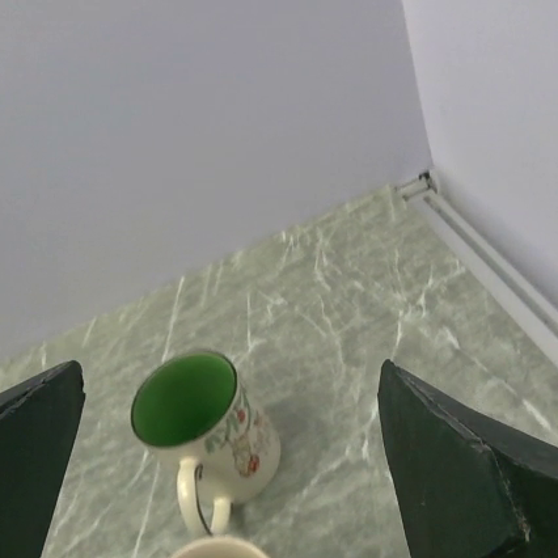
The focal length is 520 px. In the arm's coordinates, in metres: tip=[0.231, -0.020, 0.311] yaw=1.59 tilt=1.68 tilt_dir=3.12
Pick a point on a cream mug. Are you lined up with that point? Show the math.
Cream mug: pixel (193, 413)
Spot straight below the gripper: below the picture
Offset right in the picture ~ -0.162 m
Offset up in the picture ~ 0.197 m
Picture right, in the arm's axes = (cos(yaw), sin(yaw)) = (cos(1.59), sin(1.59)) = (-0.019, 1.000)
Picture up, in the arm's axes = (-sin(yaw), cos(yaw)) = (-1.000, -0.019)
Move = offset right * picture right + offset up * picture up = -0.162 * (-0.019, 1.000) + 0.197 * (-1.000, -0.019) = (-0.194, -0.166) m
Target = tip + move = (0.231, -0.020) + (-0.194, -0.166) = (0.037, -0.186) m
Distance to move = sqrt((-0.194)**2 + (-0.166)**2) = 0.255 m
Lined up (within 0.02 m)? 0.255 >= 0.02, so no
